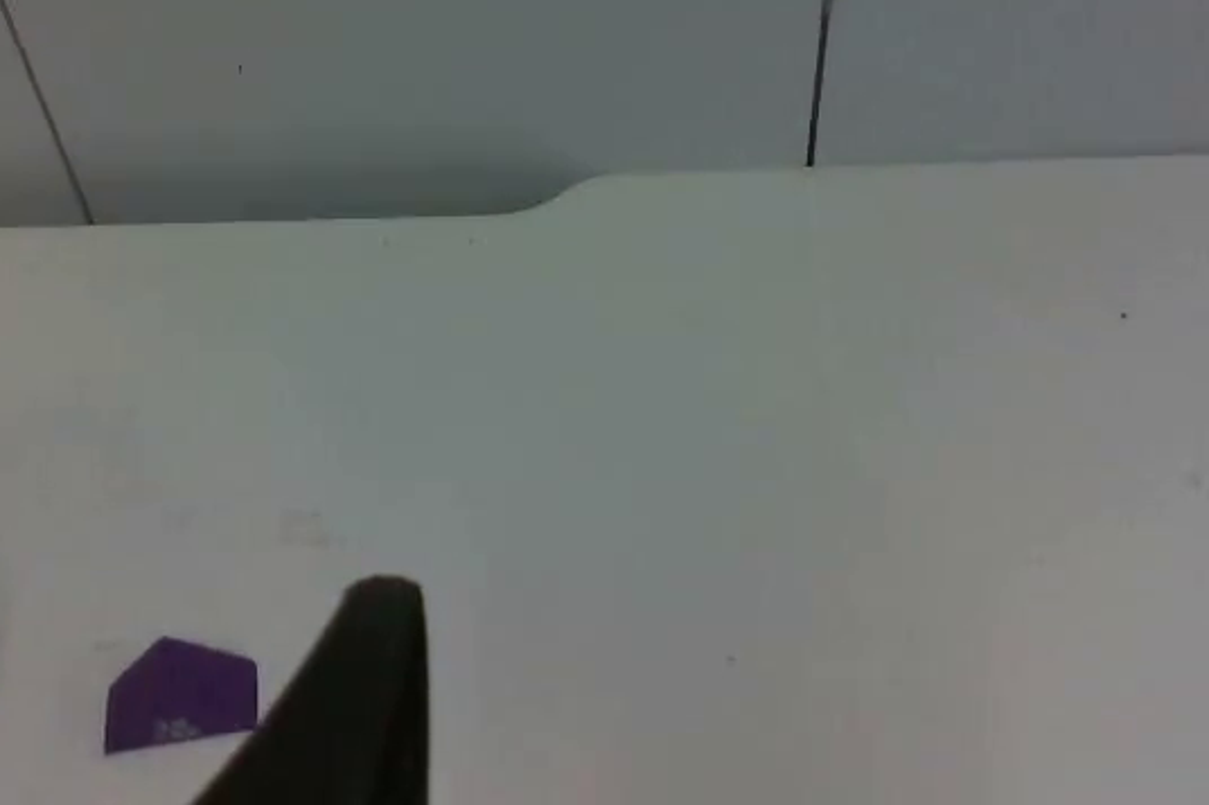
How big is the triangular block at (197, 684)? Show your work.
Physical size ≈ 5.8 cm
Opposite edges: (107, 700), (256, 675)
Size in pixels = √((256 - 107)² + (700 - 675)²) = 151 px
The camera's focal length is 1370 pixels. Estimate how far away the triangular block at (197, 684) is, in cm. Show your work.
Distance = focal length · physical size / size in pixels = 1370 · 5.8 / 151 = 52.6 cm
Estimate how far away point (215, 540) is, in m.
0.591
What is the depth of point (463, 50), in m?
0.692
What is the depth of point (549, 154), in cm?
74.1
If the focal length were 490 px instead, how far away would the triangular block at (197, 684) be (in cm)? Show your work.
Distance = focal length · physical size / size in pixels = 490 · 5.8 / 151 = 18.8 cm
